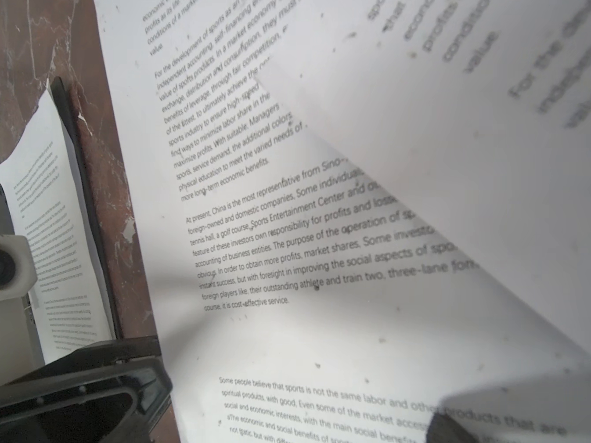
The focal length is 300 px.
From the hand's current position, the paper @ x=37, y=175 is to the left.
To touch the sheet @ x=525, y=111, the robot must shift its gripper 59 millimeters right, 85 millimeters up and 16 millimeters forward.
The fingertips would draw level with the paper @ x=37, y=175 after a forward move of 240 millimeters.
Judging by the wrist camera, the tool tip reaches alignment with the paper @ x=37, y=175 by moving up.
